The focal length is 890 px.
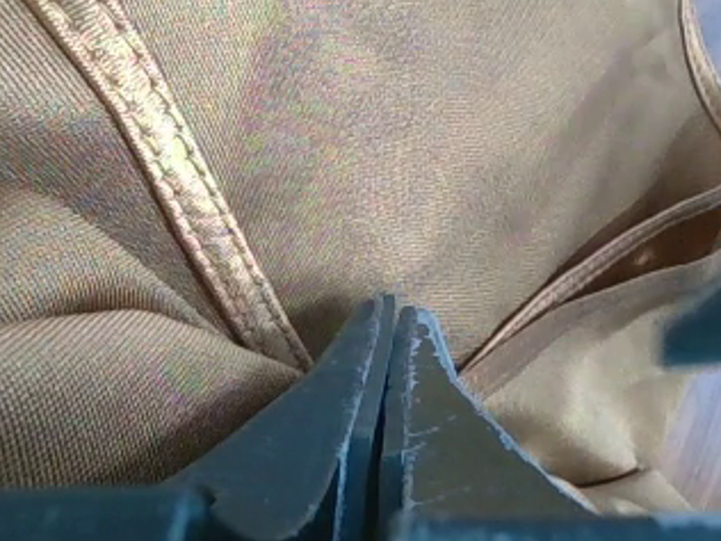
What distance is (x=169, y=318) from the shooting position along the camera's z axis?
0.392 feet

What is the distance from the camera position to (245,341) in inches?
5.40

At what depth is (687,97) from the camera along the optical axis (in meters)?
0.252

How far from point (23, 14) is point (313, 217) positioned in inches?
2.27

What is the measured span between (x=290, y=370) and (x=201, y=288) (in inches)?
0.78

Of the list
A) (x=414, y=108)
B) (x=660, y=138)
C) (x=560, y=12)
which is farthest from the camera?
(x=660, y=138)

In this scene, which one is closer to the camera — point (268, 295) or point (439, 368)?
point (439, 368)

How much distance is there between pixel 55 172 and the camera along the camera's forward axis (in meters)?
0.112

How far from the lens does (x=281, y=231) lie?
14.4 centimetres

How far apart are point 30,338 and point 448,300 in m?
0.095

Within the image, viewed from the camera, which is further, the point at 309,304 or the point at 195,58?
the point at 309,304

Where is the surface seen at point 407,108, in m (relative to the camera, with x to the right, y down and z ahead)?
(0.009, -0.030, 0.164)

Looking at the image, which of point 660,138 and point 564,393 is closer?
point 564,393

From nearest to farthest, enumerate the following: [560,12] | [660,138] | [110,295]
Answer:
[110,295] < [560,12] < [660,138]

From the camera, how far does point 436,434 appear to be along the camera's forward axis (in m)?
0.093

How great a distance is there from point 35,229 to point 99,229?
0.039 ft

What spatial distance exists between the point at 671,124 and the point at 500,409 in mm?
105

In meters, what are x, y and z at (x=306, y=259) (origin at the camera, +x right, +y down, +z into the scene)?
(-0.009, -0.002, 0.149)

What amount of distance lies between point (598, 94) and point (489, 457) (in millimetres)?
150

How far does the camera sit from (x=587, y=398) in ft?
0.733

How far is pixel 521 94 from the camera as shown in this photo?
0.192 metres

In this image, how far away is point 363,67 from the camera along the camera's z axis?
0.154 metres

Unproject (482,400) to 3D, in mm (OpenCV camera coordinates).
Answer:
(26, 27, 190)
